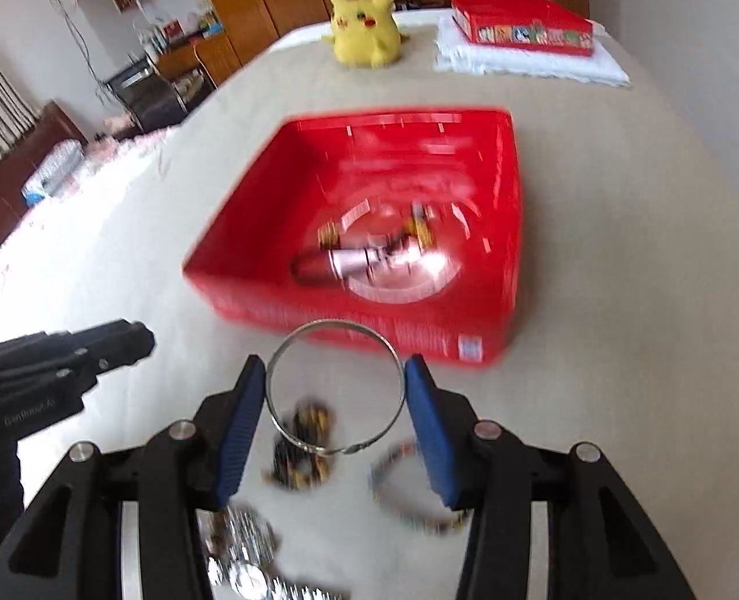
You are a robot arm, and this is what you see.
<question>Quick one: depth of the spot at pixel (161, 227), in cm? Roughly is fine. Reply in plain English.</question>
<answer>The depth of the spot at pixel (161, 227) is 42 centimetres.</answer>
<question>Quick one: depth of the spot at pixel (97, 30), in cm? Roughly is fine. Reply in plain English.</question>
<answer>The depth of the spot at pixel (97, 30) is 158 centimetres.</answer>
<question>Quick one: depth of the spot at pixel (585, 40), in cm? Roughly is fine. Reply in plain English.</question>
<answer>The depth of the spot at pixel (585, 40) is 42 centimetres.</answer>
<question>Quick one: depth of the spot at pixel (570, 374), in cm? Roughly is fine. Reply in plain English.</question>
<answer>The depth of the spot at pixel (570, 374) is 22 centimetres.</answer>
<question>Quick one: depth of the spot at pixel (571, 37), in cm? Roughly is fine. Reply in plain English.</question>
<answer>The depth of the spot at pixel (571, 37) is 42 centimetres.</answer>
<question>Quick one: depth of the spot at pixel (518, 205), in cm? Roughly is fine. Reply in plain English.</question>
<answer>The depth of the spot at pixel (518, 205) is 22 centimetres.</answer>
